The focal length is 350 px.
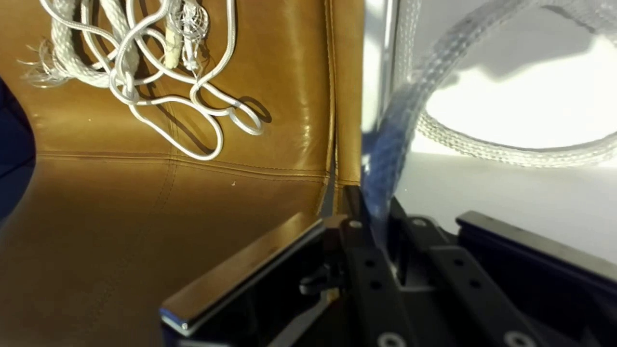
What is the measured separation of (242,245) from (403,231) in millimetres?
252

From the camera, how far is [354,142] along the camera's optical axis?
14.53 inches

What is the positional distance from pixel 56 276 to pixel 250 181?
0.744 ft

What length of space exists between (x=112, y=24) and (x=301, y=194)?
25.6 cm

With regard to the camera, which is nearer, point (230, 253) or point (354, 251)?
point (354, 251)

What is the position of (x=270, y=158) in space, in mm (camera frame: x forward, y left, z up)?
(401, 42, 17)

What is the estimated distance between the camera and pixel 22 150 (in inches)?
69.89

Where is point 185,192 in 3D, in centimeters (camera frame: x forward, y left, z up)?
(42.3, 14.5, -2.2)

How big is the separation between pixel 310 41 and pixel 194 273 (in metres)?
0.246

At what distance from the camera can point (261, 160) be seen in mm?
406

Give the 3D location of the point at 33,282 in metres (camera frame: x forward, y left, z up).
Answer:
(0.374, 0.289, -0.116)

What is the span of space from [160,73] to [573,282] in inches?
15.53

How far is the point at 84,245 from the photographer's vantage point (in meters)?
0.397

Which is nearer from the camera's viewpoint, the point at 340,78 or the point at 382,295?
the point at 382,295

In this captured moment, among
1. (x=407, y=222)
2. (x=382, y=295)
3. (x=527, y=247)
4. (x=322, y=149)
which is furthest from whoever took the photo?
(x=322, y=149)

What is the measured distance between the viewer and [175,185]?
0.431 meters

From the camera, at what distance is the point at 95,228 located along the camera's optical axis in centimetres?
40.8

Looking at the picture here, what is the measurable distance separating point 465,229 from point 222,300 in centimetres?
8.5

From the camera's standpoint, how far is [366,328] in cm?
7.3

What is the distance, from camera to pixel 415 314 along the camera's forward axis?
88mm

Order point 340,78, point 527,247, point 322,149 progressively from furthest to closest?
point 322,149 > point 340,78 > point 527,247

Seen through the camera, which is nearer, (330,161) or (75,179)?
(330,161)

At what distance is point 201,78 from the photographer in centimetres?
37.3
